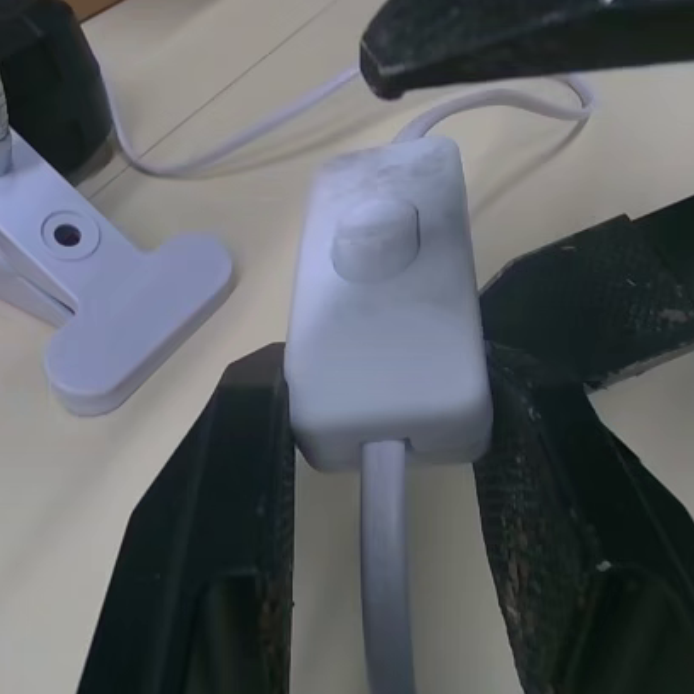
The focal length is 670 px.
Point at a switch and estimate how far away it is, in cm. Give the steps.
Position in the image: (386, 305)
Endpoints: (290, 313), (478, 296)
Apparent size = sqrt((478 - 290)^2 + (313 - 296)^2) = 189 px
Physical size: about 2.6 cm
Depth = focal length * physical size / apparent size = 670 * 2.6 / 189 = 9.2 cm
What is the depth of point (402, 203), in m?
0.10
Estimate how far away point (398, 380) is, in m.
0.08
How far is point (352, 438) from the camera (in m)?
0.08
